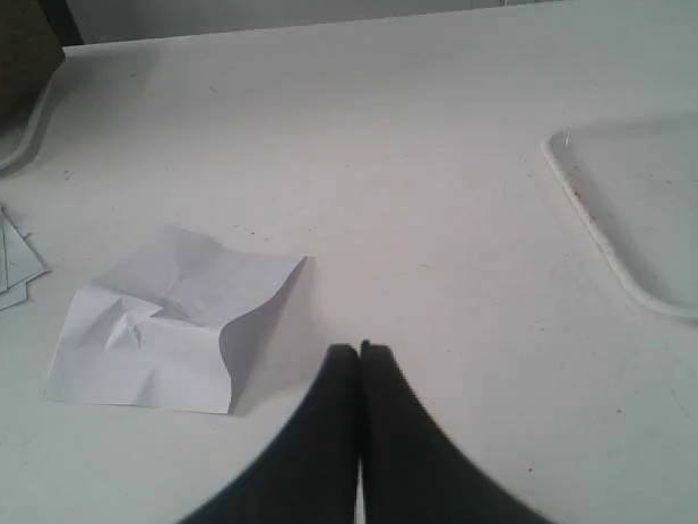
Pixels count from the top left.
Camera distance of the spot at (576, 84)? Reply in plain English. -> 50.0 centimetres.
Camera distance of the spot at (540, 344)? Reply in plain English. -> 30.0 centimetres.
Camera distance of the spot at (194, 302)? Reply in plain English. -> 33.1 centimetres.
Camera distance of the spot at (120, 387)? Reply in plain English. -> 30.1 centimetres.
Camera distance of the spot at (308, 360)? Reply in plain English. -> 30.5 centimetres.
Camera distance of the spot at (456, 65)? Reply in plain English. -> 54.7 centimetres.
